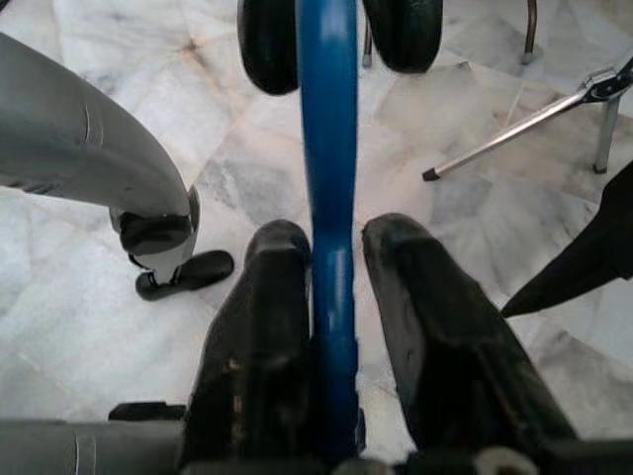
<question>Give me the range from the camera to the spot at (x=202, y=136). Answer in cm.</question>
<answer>94.5</answer>
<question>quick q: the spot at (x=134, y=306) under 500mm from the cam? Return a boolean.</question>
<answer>false</answer>
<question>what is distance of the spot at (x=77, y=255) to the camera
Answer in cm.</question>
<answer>82.1</answer>
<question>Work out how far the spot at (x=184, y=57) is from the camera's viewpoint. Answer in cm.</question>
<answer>101.7</answer>
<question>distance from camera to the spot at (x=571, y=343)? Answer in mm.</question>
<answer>871</answer>
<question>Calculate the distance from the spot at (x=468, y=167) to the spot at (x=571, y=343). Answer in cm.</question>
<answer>44.9</answer>
